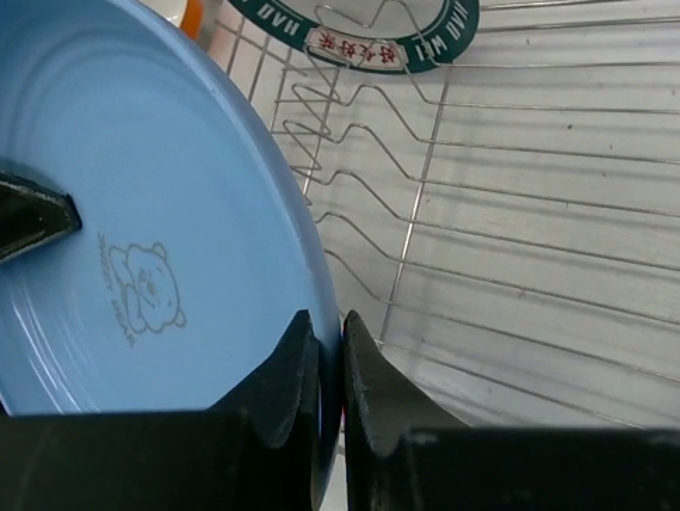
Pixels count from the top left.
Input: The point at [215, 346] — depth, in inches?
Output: approximately 7.2 inches
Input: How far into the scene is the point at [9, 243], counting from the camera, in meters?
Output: approximately 0.205 meters
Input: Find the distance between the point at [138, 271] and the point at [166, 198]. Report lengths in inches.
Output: approximately 1.4 inches
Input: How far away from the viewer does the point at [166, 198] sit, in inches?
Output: approximately 6.9 inches
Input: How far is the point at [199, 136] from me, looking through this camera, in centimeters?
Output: approximately 15.6 centimeters
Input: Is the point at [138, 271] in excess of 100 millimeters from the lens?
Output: yes
